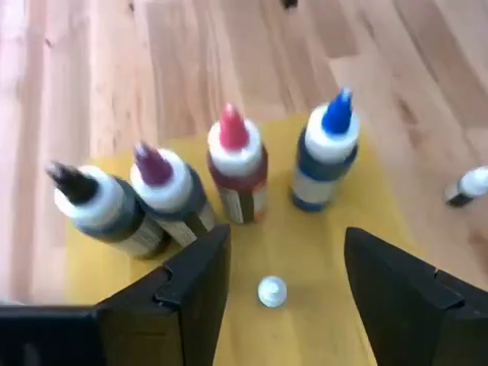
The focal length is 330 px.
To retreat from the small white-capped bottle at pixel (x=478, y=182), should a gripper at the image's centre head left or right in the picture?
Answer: left
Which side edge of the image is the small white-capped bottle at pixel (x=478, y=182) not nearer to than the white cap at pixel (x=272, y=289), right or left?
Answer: left
